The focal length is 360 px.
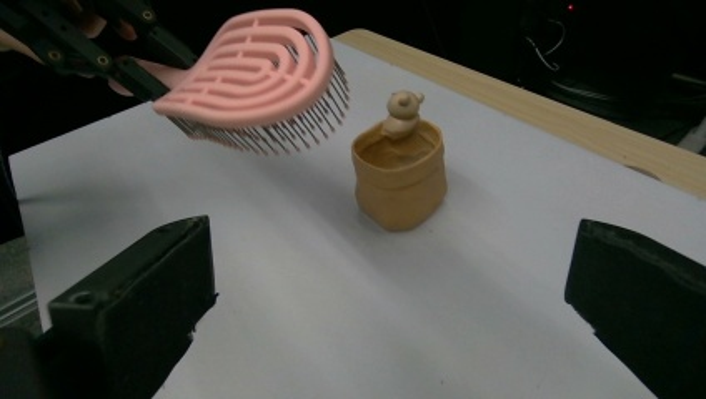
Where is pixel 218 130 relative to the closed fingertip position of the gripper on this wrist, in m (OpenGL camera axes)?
(-0.083, 0.045, -0.089)

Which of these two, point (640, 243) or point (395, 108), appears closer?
point (640, 243)

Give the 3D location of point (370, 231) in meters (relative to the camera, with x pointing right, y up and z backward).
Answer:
(0.017, -0.030, -0.333)

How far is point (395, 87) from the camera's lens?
504mm

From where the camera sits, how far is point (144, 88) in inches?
8.79

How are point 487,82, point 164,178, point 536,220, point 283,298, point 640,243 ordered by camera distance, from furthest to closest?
point 487,82, point 164,178, point 536,220, point 283,298, point 640,243

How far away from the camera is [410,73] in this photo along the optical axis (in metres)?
0.526

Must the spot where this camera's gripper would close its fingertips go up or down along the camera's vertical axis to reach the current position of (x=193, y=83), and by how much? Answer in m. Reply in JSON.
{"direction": "up", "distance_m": 0.074}

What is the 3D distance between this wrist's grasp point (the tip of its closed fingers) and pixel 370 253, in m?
0.209

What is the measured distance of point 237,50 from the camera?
0.202 m

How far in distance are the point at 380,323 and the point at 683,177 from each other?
35.1cm

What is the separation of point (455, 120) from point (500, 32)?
3.811 feet

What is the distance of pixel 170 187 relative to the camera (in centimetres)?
40.4

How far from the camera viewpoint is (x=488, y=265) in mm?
297

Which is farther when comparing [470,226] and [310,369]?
[470,226]

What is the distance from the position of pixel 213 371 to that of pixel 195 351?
23mm

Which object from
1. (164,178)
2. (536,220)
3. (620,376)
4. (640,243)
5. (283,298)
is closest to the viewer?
(640,243)

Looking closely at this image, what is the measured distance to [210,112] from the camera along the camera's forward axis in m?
0.190

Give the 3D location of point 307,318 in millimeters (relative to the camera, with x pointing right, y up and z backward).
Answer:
(-35, -93, -281)

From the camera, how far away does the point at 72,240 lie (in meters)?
0.364

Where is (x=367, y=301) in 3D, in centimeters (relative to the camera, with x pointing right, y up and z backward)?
(1.2, -8.1, -28.5)

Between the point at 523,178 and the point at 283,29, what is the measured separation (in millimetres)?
275

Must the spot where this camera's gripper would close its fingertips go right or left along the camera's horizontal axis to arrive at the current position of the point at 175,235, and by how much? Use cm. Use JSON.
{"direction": "left", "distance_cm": 4.6}

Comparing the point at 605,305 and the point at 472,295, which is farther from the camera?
the point at 472,295

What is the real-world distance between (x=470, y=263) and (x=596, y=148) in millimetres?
239

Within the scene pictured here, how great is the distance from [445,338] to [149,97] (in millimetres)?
257

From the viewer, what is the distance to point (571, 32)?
1.440 metres
